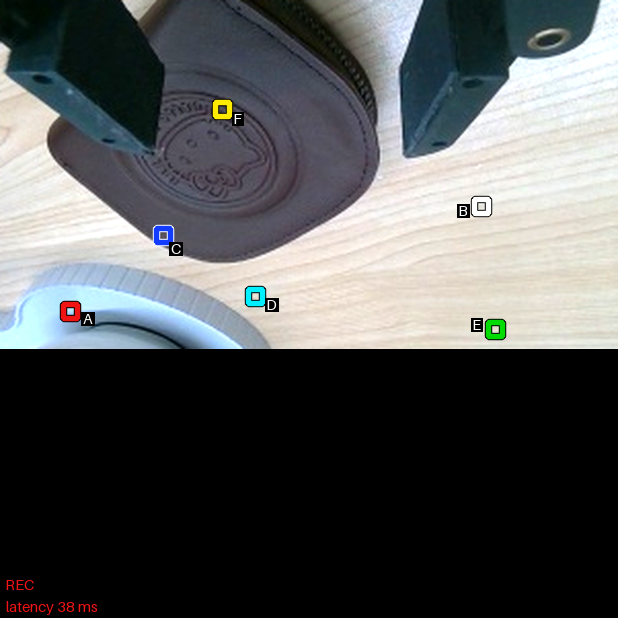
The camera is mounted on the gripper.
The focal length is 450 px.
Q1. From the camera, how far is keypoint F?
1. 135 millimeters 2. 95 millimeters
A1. 1

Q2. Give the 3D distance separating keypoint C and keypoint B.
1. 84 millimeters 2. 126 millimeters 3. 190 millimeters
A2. 2

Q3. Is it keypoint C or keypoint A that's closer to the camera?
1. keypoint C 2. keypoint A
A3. 1

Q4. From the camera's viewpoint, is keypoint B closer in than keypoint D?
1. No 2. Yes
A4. 2

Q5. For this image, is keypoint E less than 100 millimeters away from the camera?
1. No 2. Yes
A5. 1

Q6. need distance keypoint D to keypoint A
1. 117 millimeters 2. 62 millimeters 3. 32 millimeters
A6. 1

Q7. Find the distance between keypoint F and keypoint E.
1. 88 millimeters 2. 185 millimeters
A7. 2

